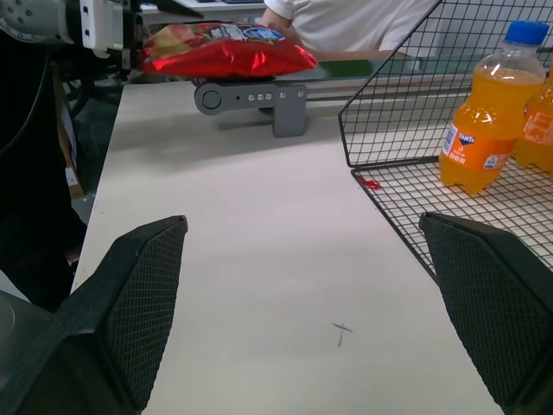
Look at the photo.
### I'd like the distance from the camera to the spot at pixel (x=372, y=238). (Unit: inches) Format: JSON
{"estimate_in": 12.1}

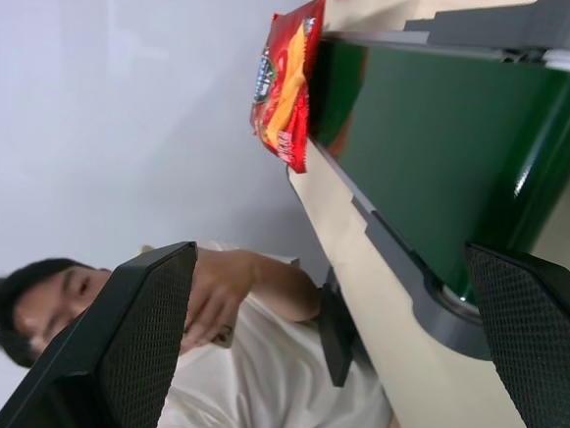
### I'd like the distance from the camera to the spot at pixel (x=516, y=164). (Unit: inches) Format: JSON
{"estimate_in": 4.0}

